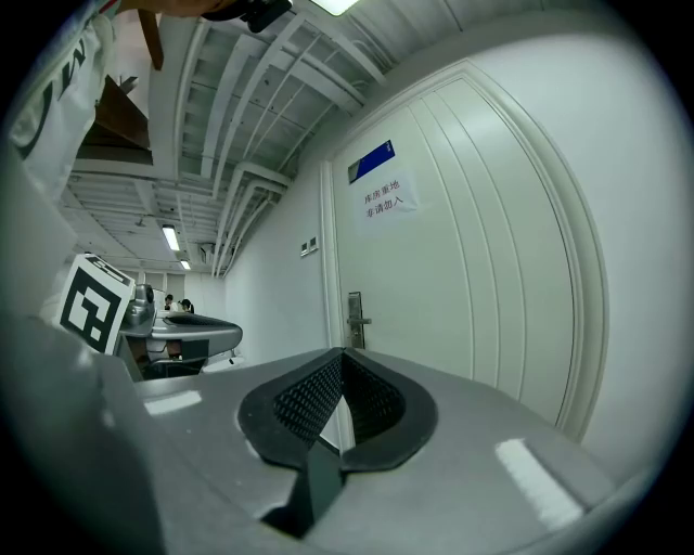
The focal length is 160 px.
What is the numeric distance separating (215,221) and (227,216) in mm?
984

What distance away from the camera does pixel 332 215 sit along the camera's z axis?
0.88 m

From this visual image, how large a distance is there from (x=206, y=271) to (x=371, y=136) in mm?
5782

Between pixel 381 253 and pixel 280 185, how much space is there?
4.361ft

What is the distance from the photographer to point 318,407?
0.08 meters

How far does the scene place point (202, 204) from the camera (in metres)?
1.75

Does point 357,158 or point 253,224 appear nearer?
point 357,158

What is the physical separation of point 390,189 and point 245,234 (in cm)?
285.5

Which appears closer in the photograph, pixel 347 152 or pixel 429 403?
pixel 429 403

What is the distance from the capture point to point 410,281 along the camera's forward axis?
1.817ft

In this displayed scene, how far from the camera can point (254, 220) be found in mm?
2262

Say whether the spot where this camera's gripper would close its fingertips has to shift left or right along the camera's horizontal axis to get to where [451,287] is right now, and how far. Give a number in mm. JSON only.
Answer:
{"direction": "right", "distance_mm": 327}

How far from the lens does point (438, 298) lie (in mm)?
478

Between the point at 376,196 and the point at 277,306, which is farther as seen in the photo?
the point at 277,306

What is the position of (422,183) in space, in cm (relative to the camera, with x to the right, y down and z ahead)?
(27.6, -33.3, 52.3)

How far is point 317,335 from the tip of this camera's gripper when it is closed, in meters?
0.90

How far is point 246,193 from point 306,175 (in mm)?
678

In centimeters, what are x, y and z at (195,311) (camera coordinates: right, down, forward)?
(-468.0, 114.6, 393.2)

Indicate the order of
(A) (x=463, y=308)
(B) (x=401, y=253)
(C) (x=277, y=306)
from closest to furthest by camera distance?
(A) (x=463, y=308) < (B) (x=401, y=253) < (C) (x=277, y=306)

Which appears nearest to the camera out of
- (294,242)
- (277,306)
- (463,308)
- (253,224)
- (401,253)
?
(463,308)

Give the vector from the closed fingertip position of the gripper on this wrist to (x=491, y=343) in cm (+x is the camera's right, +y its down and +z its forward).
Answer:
(41.3, 13.9, 24.3)

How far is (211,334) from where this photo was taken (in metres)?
0.13

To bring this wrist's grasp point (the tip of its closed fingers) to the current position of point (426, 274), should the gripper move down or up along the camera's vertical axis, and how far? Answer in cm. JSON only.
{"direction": "up", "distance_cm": 5.3}

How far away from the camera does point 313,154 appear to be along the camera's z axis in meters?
1.12

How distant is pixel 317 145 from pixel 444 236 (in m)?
1.23

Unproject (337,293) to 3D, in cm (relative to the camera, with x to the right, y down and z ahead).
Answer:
(-4.7, 9.4, 82.1)

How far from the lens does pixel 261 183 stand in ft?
4.25
